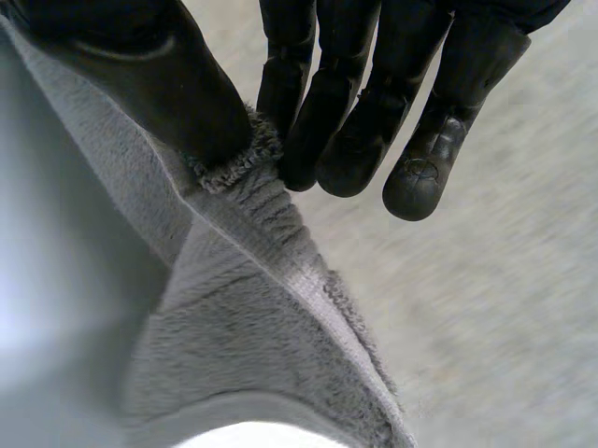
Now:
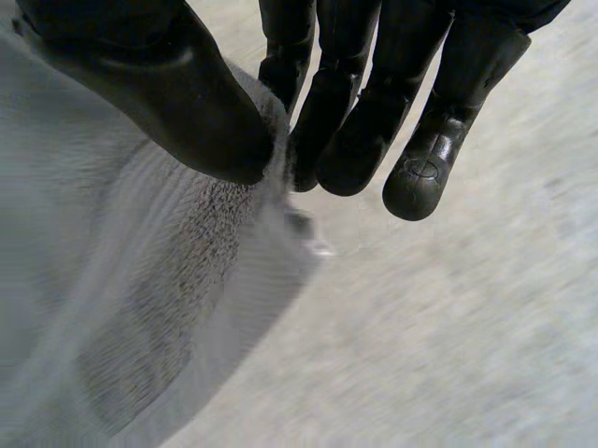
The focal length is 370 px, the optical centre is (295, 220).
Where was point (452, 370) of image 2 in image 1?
out of view
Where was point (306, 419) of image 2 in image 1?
[572, 397]
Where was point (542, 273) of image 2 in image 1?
out of view
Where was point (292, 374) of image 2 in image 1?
[552, 346]
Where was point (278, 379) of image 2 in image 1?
[534, 349]
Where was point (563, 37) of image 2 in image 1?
out of view
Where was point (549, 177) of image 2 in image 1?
out of view
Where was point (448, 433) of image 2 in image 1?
out of view
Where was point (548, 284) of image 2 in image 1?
out of view
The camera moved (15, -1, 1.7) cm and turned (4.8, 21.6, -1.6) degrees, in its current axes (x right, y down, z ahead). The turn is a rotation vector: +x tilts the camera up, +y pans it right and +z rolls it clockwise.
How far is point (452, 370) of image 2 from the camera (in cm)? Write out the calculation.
In image 1: out of view, so can't triangulate
Depth by eye ≈ 58.6 cm
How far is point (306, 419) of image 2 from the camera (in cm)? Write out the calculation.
In image 1: (572, 397)
Lens distortion: small
With the camera's turn undone = (572, 397) rotated by (-4.8, -21.6, 1.6) degrees = (398, 407)
Disparity in x = 398 − 306 = 92 px
Pixels from centre = 398 − 295 = 103 px
Depth = (focal length × move right − pixels from centre × move ahead) ÷ disparity = (370 × 15 − 103 × 1.7) ÷ 92 = (5550 − 175.1) ÷ 92 = 5374.9 ÷ 92 = 58.4 cm
